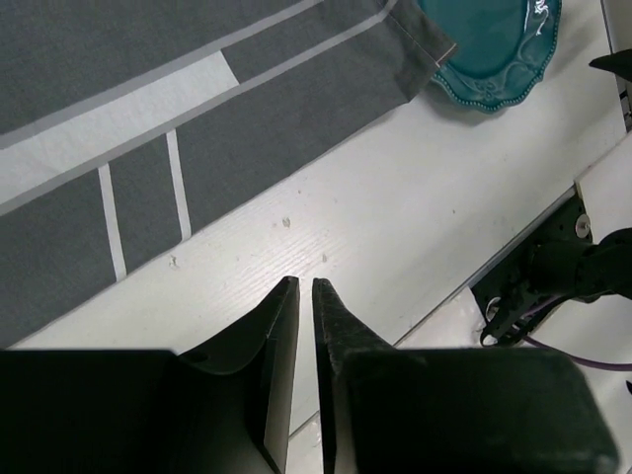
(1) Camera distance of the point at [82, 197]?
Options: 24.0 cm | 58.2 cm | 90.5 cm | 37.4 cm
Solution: 24.0 cm
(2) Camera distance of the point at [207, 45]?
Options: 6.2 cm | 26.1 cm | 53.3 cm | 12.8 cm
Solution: 26.1 cm
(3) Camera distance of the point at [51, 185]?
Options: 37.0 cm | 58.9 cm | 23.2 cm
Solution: 23.2 cm
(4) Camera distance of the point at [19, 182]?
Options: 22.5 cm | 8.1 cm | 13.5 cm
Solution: 22.5 cm
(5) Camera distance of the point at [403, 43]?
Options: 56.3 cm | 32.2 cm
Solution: 32.2 cm
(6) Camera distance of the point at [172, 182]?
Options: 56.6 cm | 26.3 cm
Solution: 26.3 cm
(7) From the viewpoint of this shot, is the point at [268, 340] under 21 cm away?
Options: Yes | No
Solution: Yes
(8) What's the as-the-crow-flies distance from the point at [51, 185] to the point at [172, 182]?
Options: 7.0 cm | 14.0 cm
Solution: 7.0 cm
